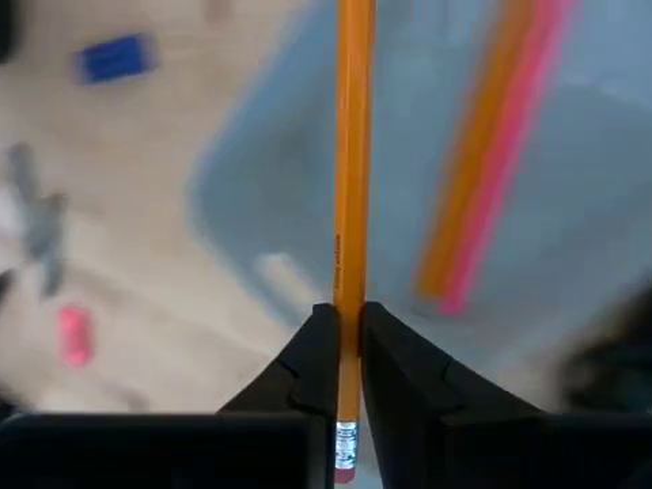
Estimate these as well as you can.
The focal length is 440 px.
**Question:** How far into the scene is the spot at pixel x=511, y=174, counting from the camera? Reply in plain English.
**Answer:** 19.9 cm from the camera.

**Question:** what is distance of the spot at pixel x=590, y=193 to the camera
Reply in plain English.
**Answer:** Somewhere near 19.2 cm.

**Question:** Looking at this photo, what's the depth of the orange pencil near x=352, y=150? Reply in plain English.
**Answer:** It's about 8.3 cm away.

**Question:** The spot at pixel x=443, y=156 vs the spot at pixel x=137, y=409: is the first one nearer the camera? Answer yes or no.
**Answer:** Yes.

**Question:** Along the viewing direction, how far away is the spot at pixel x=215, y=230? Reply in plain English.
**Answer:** About 26.2 cm.

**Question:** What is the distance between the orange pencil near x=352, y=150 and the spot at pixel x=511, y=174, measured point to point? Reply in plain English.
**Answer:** Around 14.0 cm.

